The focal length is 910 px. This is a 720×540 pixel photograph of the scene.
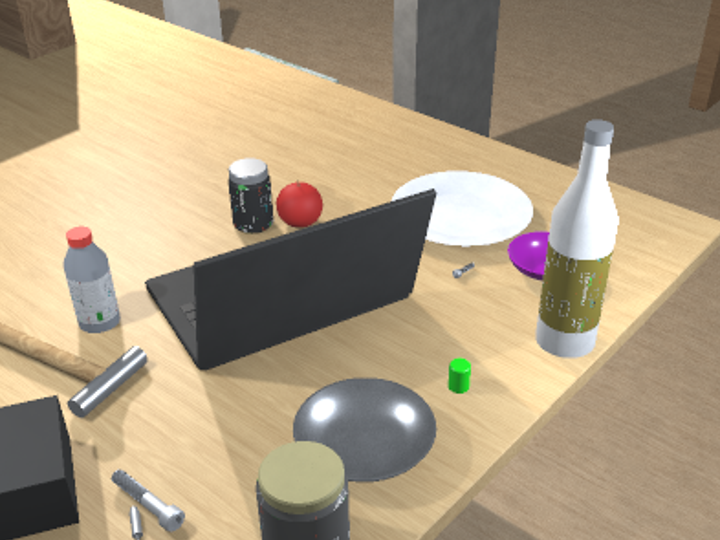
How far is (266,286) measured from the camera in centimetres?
106.5

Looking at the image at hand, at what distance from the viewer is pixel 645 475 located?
2.149 meters

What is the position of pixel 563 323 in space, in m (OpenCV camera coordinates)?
(0.249, 0.065, 1.110)

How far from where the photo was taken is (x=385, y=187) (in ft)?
4.875

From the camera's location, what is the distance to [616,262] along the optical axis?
1.307 metres

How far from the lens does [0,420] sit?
3.165 ft

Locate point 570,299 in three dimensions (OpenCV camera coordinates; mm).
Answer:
(252, 35, 1087)

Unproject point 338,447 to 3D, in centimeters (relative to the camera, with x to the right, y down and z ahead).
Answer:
(-2.4, 19.9, 101.5)

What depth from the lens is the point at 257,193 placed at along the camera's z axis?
133.5cm

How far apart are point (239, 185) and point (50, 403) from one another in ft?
1.527

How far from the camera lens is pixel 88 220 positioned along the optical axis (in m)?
1.415

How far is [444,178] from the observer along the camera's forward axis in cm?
147.8

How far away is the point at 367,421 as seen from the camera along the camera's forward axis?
1.047 metres
